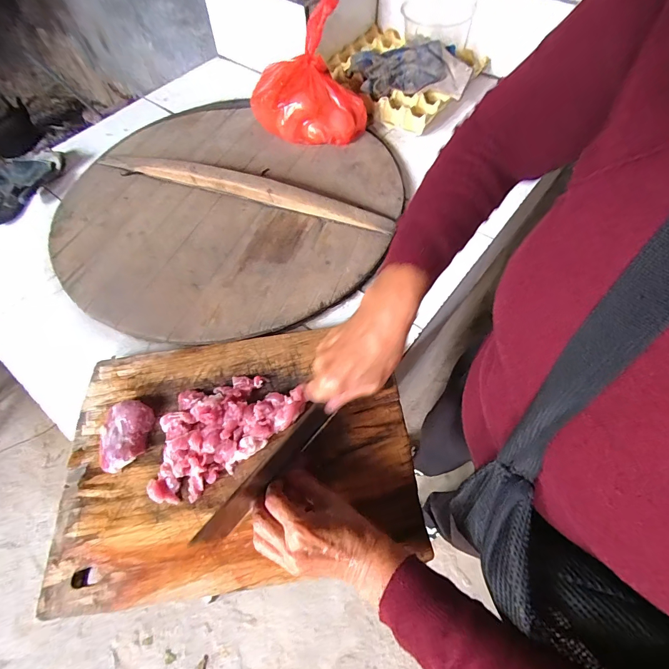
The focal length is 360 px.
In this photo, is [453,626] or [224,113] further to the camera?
[224,113]

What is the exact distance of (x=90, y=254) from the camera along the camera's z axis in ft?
1.807

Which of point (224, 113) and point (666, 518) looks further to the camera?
point (224, 113)

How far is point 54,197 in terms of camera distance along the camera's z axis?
65.9 centimetres

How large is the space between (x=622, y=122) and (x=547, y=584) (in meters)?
0.302

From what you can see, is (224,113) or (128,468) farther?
(224,113)

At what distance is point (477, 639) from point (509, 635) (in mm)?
23

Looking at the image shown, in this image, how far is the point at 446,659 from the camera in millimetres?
241

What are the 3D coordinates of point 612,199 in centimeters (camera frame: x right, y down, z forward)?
(13.5, -6.5, 17.3)

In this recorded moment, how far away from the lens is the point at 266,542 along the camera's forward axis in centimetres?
32.1

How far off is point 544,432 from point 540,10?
0.949m

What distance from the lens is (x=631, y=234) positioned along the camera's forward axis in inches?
6.54

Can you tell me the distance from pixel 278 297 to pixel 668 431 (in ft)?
1.377

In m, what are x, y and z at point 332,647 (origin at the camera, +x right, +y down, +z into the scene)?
(-0.004, 0.817, 0.930)

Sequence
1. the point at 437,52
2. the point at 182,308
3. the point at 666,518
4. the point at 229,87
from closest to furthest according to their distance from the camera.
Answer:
the point at 666,518 → the point at 182,308 → the point at 437,52 → the point at 229,87

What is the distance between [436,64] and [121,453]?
0.843m

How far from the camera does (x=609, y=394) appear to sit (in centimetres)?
17.6

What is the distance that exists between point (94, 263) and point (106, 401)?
0.752 ft

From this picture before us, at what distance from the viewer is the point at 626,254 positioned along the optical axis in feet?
0.554

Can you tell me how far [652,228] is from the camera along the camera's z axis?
0.522 feet

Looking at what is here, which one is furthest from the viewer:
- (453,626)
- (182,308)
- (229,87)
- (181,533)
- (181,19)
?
(181,19)

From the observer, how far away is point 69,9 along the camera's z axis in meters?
1.675

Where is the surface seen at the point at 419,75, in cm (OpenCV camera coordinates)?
(16.6, -50.4, 69.2)
